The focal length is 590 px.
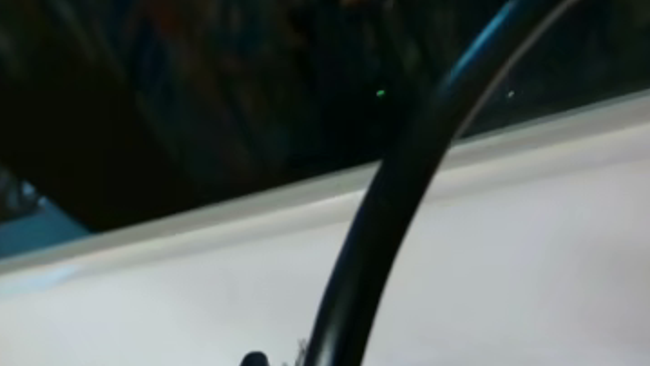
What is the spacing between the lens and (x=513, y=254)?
54.0 cm

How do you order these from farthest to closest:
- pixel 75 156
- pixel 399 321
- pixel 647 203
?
pixel 75 156 > pixel 399 321 > pixel 647 203

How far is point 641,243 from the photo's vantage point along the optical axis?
50.6 centimetres

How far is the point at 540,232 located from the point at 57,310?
61.8 cm

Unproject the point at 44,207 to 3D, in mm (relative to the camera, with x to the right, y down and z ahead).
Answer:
(-436, 38, 876)

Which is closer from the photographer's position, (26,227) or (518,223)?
(518,223)

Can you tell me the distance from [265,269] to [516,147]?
0.932 ft

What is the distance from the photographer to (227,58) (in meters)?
0.944

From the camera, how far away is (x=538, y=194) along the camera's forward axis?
1.642 feet

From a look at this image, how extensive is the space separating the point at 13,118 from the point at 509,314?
0.724 metres

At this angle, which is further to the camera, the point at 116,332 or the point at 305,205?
the point at 116,332

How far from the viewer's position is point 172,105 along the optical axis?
3.106ft

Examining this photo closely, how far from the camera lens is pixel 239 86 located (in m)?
0.963

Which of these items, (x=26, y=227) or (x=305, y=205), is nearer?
(x=305, y=205)

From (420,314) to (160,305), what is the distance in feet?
1.032

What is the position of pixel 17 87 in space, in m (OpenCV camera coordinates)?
(-0.460, -0.142, 0.838)

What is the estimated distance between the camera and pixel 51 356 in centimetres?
84.1

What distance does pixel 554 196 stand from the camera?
0.498m

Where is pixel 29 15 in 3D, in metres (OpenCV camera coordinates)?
(-0.445, -0.253, 0.847)

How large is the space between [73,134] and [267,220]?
49.1cm

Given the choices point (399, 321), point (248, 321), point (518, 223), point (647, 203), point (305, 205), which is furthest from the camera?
point (248, 321)

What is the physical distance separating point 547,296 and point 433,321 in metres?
0.113

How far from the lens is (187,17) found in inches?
36.05
